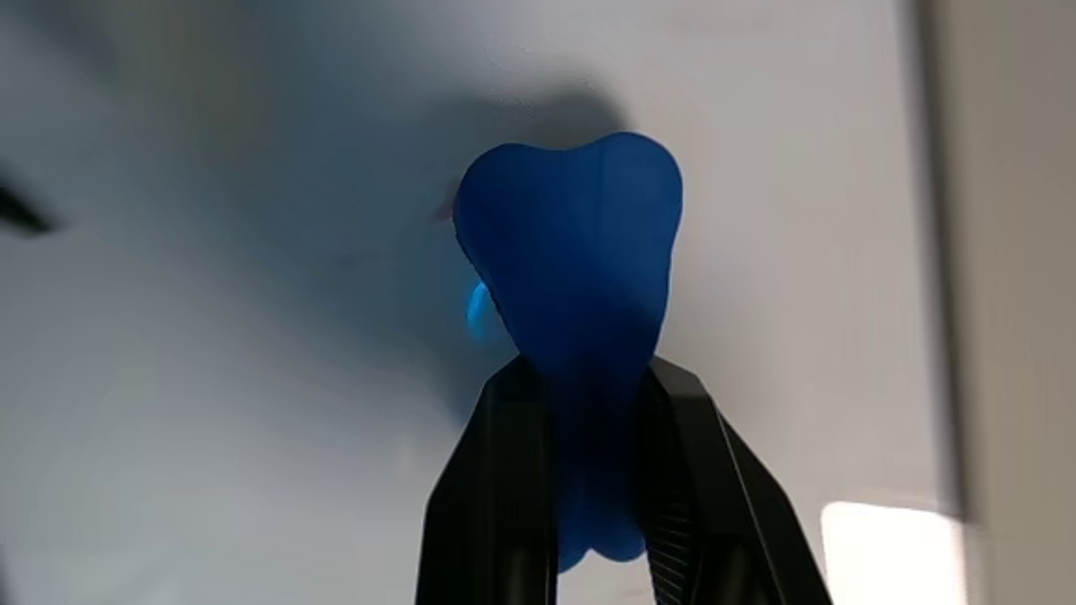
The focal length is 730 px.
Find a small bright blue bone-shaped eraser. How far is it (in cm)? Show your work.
Location: (566, 232)
Opposite edges: (563, 150), (603, 553)
Size in pixels = √((603 − 563)² + (553 − 150)²) = 405 px
Real size ≈ 7.3 cm
Distance from the camera = focal length × real size ÷ size in pixels = 730 × 7.3 ÷ 405 = 13.2 cm
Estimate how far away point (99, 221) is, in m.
0.147
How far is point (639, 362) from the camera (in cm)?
12.9
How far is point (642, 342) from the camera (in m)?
0.128
